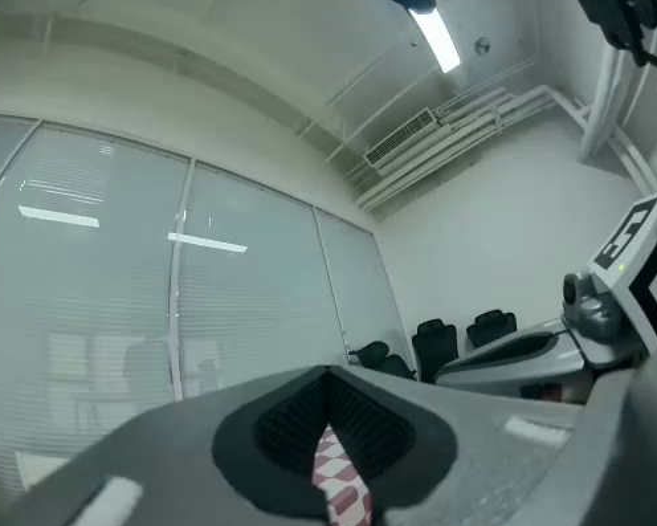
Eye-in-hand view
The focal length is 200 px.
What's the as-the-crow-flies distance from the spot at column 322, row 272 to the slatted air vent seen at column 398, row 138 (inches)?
66.9 in
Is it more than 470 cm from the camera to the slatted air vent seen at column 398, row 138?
No
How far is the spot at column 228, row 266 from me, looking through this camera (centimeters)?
100.1 cm
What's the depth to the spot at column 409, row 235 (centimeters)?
243.6 cm
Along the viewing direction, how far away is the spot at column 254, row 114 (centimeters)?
183.1 cm
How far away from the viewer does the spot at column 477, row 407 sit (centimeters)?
5.2 cm
